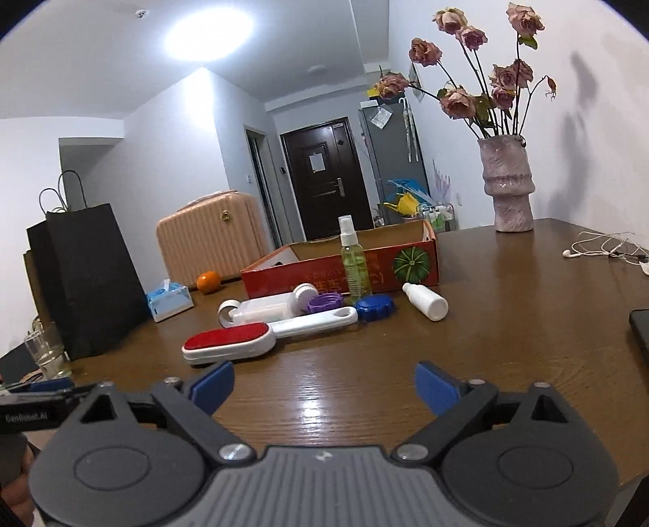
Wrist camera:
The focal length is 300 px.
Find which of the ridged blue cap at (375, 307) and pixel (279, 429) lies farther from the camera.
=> the ridged blue cap at (375, 307)
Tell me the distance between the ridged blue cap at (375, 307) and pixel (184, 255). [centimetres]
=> 65.3 cm
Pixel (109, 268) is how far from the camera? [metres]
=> 0.599 m
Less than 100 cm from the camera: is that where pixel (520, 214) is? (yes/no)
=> yes
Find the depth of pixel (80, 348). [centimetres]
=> 49.4 cm
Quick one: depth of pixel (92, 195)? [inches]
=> 124.1 in
